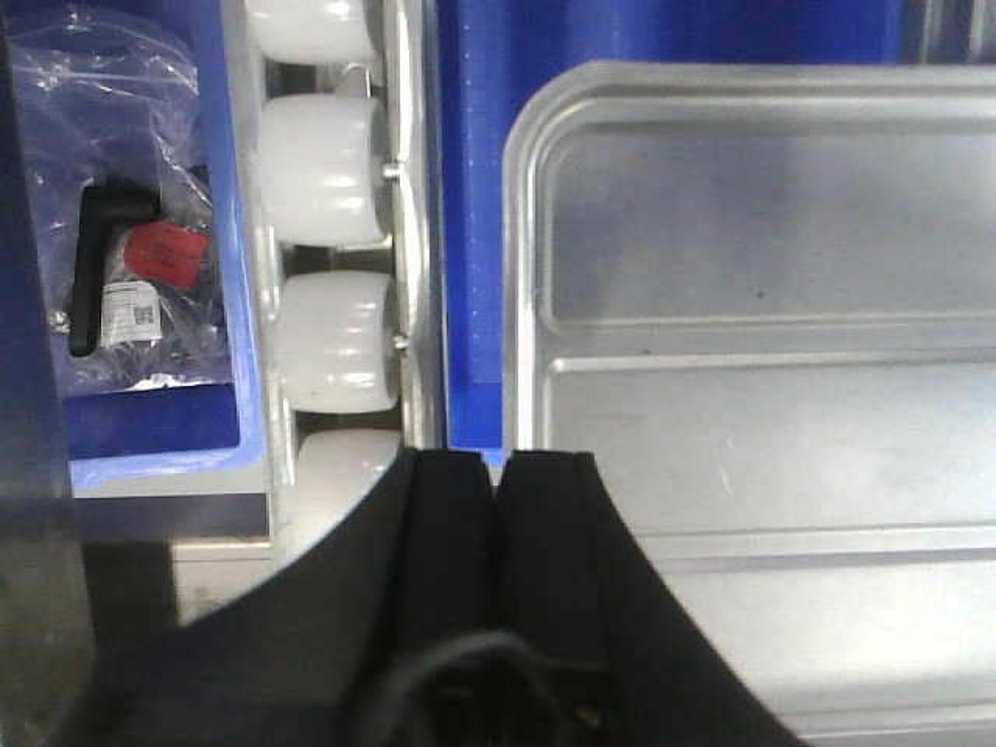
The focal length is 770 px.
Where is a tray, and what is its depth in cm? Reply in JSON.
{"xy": [749, 391], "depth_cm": 17.6}
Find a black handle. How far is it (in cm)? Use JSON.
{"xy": [92, 257], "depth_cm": 61.8}
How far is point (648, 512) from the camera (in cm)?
18.1
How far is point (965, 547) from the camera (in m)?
0.188
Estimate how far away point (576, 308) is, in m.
0.167
